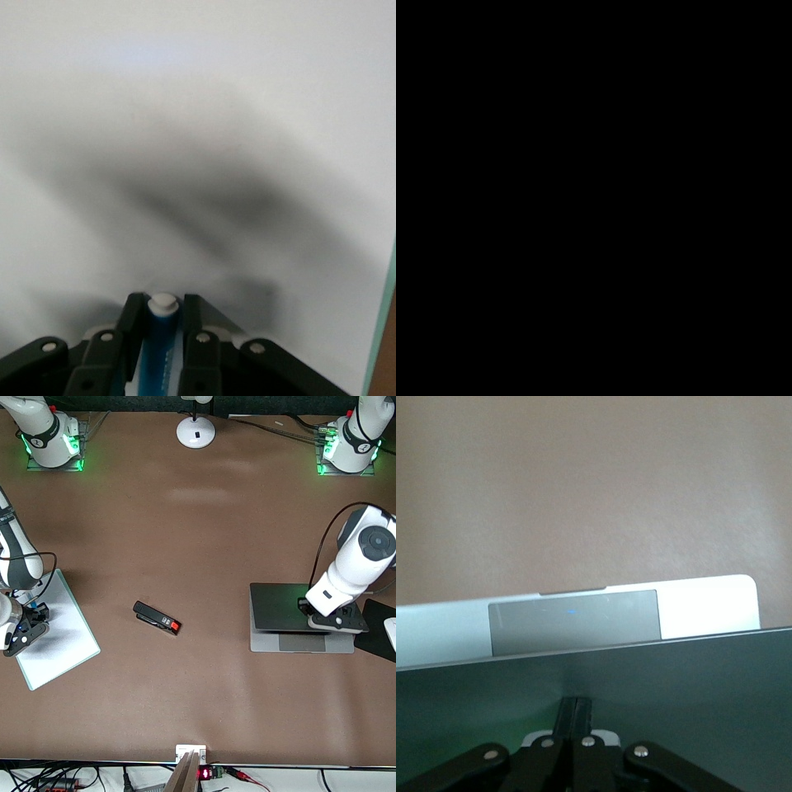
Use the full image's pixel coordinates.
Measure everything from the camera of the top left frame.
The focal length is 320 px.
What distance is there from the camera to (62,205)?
0.154 m

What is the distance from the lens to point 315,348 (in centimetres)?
15.9

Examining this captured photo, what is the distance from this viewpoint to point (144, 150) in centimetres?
14.7

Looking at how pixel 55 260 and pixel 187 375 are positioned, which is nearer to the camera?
pixel 187 375

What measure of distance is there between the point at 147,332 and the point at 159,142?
0.296ft

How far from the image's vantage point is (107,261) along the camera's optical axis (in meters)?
0.157

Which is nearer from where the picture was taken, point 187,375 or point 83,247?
point 187,375

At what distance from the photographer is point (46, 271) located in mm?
160

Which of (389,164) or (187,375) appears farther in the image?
(389,164)

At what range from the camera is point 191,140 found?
5.72 inches

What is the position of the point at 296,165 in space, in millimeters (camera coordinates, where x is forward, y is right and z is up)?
(145, 44, 15)

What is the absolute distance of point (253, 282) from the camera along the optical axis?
0.508ft

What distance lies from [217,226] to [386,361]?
108 millimetres

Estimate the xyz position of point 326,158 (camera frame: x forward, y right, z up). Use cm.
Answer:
(14.4, 5.7, 1.7)

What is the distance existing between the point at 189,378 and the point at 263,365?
1.04 inches

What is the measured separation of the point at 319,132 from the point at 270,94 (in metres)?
0.027

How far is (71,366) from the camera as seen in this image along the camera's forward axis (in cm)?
10.7
